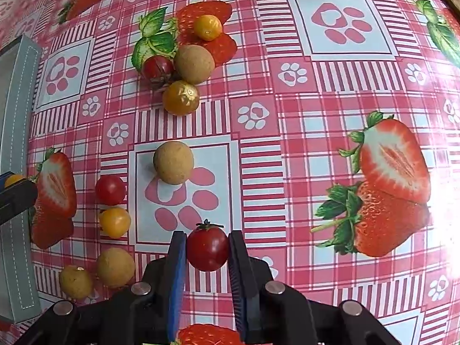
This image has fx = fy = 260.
> If the red cherry tomato @ (208,241) were picked up and set down at the yellow cherry tomato @ (113,220), which way would it have moved across the image: left or right?
left
> Would the brown fruit @ (173,158) be too wide to fit between fingers spread 4 centimeters apart? Answer yes or no.
no
> In the wrist camera image, which vertical direction is the brown fruit @ (173,158) from the yellow cherry tomato @ (113,220)? Reply with down or up.
up
